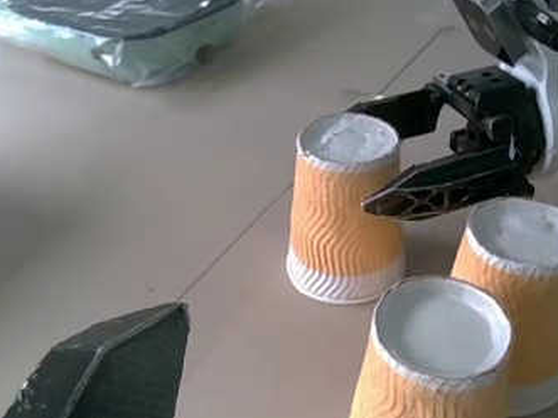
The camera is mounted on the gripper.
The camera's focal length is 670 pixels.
I want the one farther from the camera, point (317,412) or point (98,39).
=> point (98,39)
Okay, point (393,26) versus point (518,100): which one's closer to the camera?
=> point (518,100)
Point (7,295): more than 20 cm from the lens or not? Reply YES or NO.
=> YES
How much more distant from the viewpoint is point (95,61) than point (462,304) (cm)? Roughly is fine. Number only.
=> 31
Report the point-to-point distance between point (462,304) and point (98,39). I need it in cm. Roughly is fine. Number only.
=> 39
Please compute the straight-line distance between point (518,100) and point (95,61). I need it in cm. Roughly is fine. Number only.
=> 35
